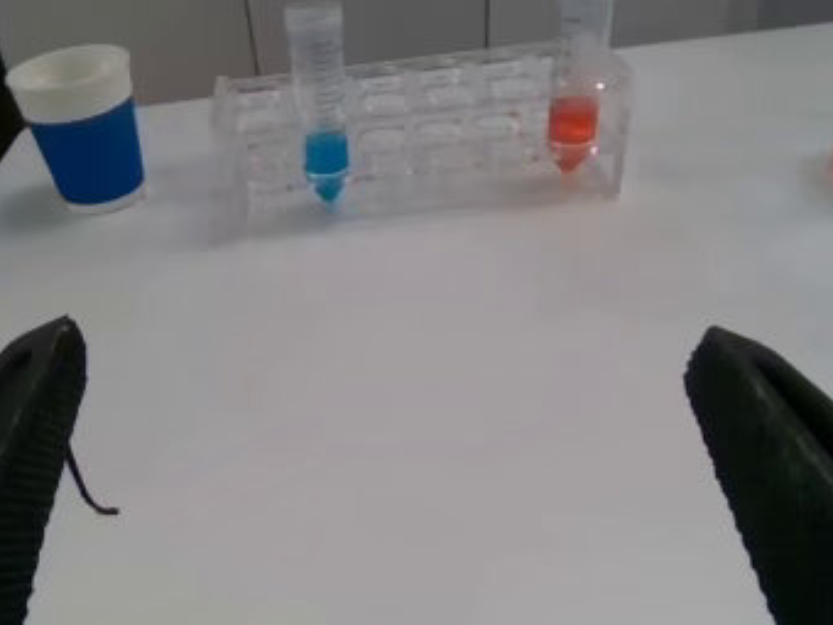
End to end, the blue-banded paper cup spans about 106 millimetres.
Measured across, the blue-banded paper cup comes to 63 millimetres.
